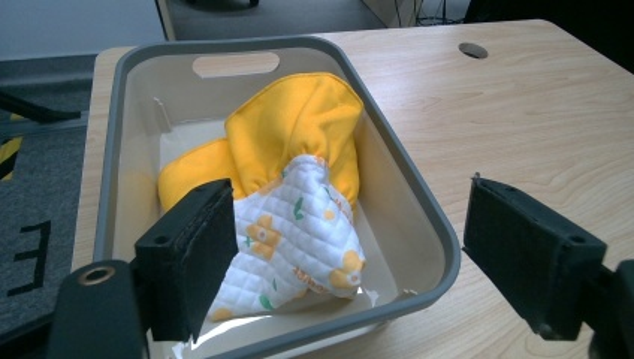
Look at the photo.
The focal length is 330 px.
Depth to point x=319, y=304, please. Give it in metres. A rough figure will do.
0.24 m.
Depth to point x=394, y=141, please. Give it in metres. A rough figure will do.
0.24 m.
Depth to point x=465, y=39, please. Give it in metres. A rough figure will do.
0.55 m.
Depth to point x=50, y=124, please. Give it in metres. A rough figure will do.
1.12 m.
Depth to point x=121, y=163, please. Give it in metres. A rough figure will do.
0.21 m.
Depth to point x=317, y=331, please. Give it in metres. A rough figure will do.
0.15 m.
